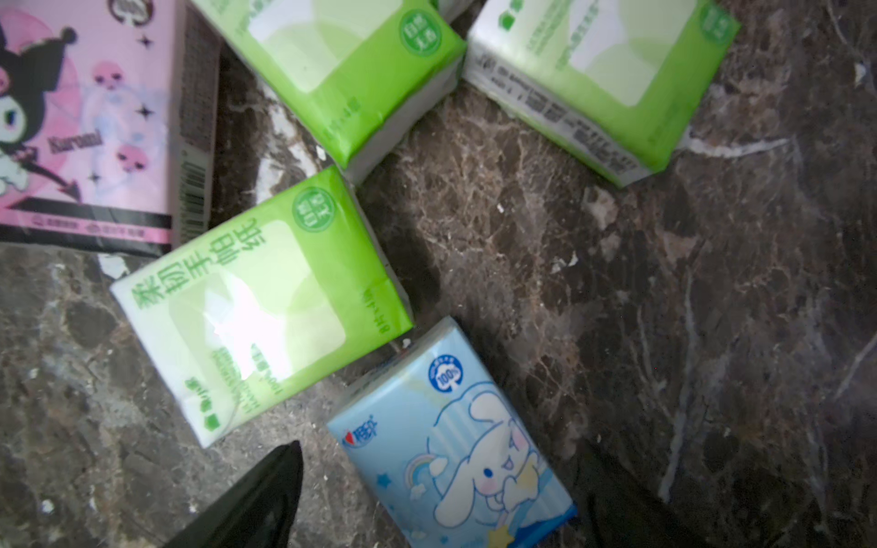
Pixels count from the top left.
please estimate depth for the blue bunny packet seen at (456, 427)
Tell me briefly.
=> From the lens, the blue bunny packet seen at (456, 427) is about 3.8 inches away.
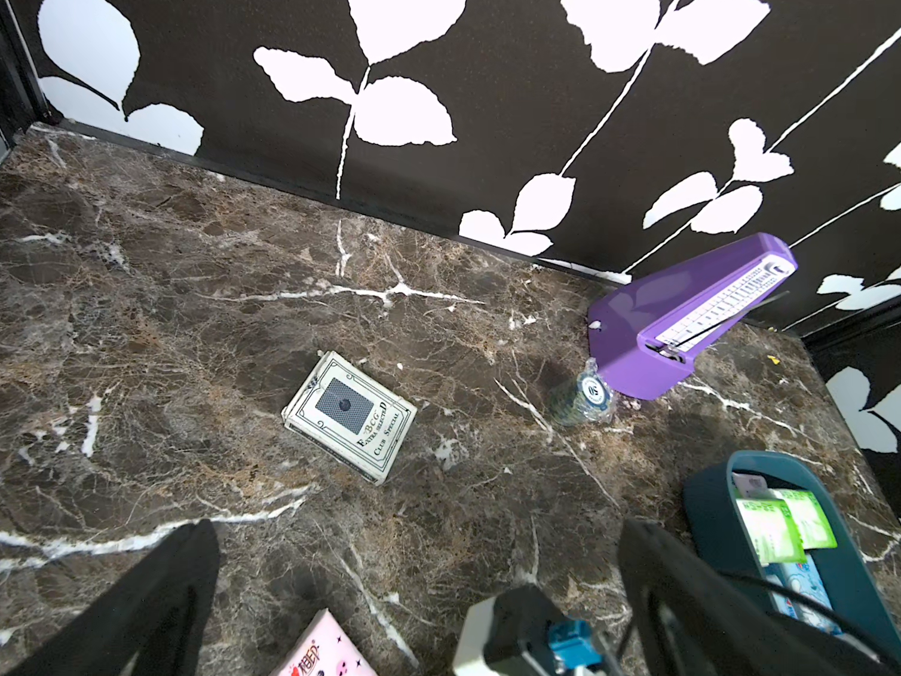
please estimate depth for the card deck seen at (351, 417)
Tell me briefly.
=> From the lens, the card deck seen at (351, 417) is about 12.8 inches away.
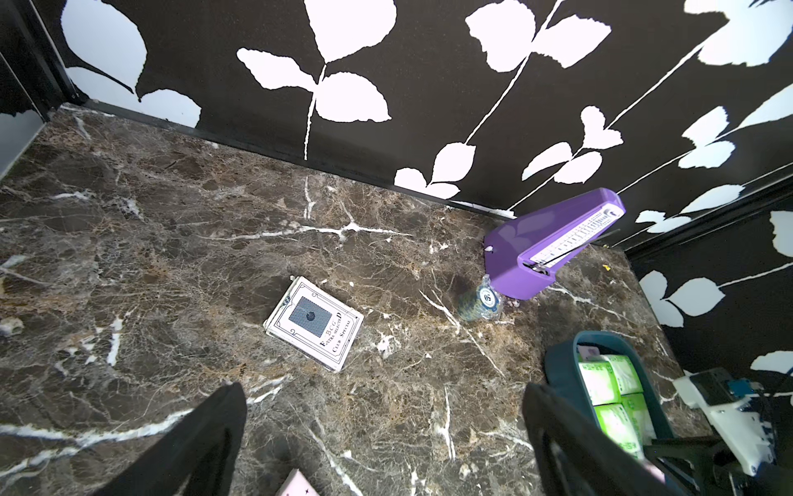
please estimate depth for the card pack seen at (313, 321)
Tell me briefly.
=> From the lens, the card pack seen at (313, 321) is about 12.2 inches away.
